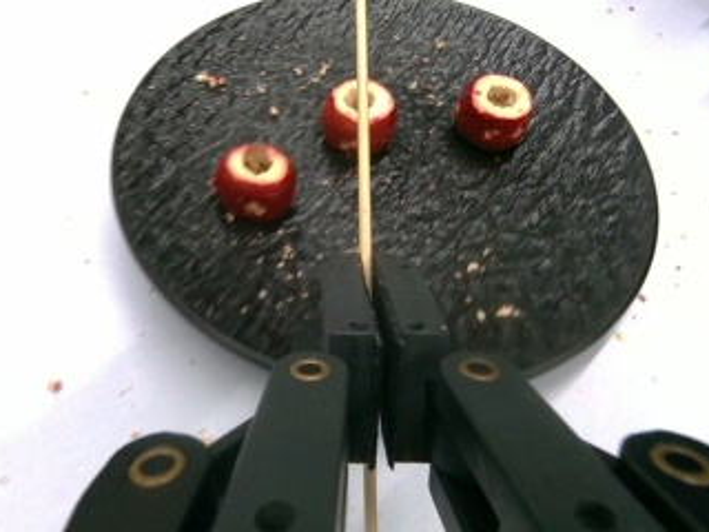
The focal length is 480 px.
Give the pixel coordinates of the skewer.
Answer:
(362, 134)

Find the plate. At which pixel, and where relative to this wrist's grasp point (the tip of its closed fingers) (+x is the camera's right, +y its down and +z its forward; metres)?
[180,222], offset (-0.062, -0.023, 0.051)

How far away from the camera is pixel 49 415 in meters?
0.143

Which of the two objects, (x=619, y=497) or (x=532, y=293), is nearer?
(x=619, y=497)

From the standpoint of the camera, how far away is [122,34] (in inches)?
9.55

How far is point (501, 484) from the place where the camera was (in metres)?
0.054

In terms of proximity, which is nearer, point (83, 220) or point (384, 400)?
point (384, 400)

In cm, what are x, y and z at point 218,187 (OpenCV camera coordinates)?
(-4.9, -2.8, 16.9)

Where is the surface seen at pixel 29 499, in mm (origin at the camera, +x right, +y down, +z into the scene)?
(-94, 68, 131)

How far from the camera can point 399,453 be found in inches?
3.18

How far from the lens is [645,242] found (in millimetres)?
177

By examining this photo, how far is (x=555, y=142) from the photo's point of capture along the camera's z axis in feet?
0.691

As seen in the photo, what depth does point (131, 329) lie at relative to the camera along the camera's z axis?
0.528 ft

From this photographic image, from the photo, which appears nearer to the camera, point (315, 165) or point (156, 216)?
point (156, 216)

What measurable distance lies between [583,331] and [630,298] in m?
0.022

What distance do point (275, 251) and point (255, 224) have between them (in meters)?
0.014

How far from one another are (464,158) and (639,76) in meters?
0.131

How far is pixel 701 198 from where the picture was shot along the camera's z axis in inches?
8.76

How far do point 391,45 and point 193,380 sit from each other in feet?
0.593
